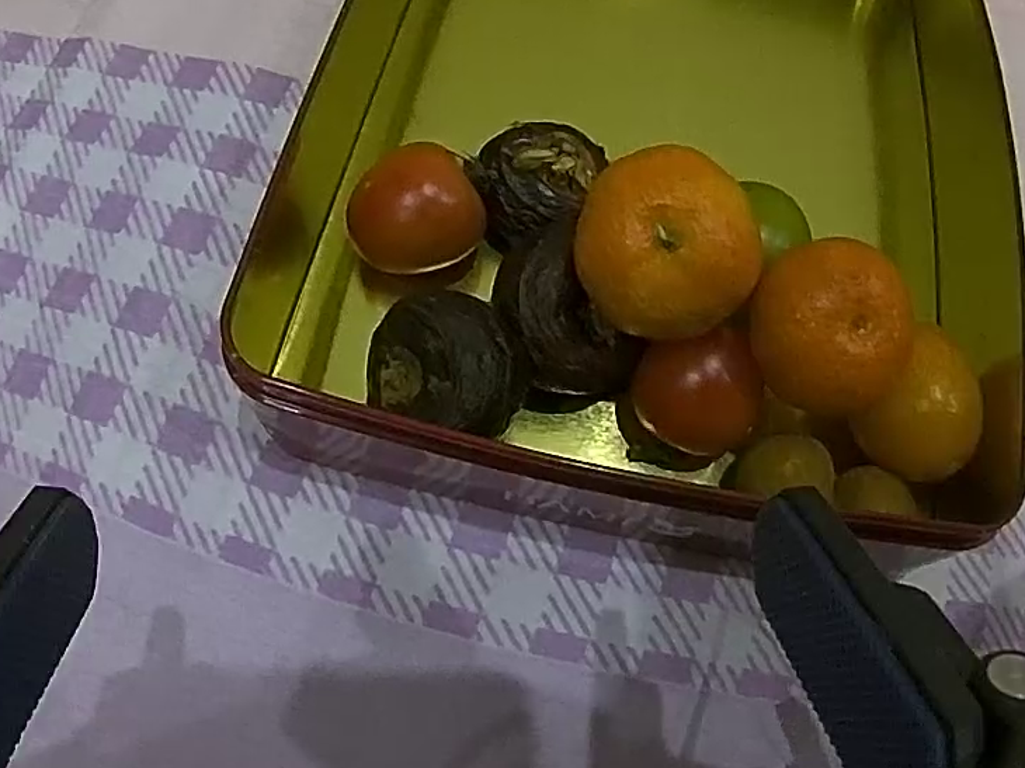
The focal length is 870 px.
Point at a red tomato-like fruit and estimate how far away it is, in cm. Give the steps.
Location: (410, 216)
Edges: (352, 242), (470, 183)
Span in pixels = sqrt((470 - 352)^2 + (242 - 183)^2) = 132 px
Real span ≈ 3.3 cm
Distance = focal length * real span / span in pixels = 870 * 3.3 / 132 = 21.8 cm
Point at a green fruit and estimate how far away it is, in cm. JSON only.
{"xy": [777, 464], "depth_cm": 18.0}
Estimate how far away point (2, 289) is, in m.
0.232
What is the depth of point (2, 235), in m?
0.241
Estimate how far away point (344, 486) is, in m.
0.204
